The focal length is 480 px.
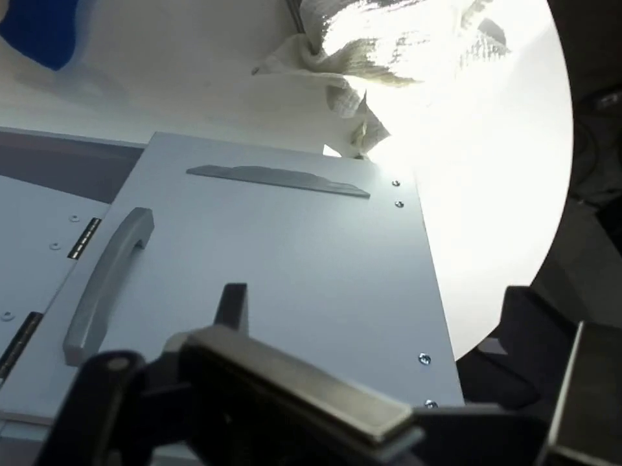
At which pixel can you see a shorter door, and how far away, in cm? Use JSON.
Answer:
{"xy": [291, 259], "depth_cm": 35.4}

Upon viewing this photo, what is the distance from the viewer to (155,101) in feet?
1.68

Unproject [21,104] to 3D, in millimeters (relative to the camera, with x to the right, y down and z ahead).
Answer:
(-319, -142, 509)

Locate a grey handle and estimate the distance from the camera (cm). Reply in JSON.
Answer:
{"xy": [111, 285], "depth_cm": 28.7}

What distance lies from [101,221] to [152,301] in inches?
3.89

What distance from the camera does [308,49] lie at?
433mm

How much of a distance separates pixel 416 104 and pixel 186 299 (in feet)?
0.94

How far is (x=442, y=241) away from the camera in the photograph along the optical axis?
594 millimetres

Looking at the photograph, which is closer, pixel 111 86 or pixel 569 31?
pixel 111 86

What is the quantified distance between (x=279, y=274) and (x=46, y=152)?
0.30 metres

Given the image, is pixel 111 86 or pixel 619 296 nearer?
pixel 111 86

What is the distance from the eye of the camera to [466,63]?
1.530 feet

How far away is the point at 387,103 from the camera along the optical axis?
453 mm

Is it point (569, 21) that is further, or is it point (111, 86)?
point (569, 21)

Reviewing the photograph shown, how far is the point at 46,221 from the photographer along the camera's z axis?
348mm

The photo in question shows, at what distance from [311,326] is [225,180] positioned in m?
0.17

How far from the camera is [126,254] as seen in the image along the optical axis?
30.6 centimetres

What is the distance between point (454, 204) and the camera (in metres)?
0.56

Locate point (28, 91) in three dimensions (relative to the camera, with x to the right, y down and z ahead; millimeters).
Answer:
(-308, -154, 505)
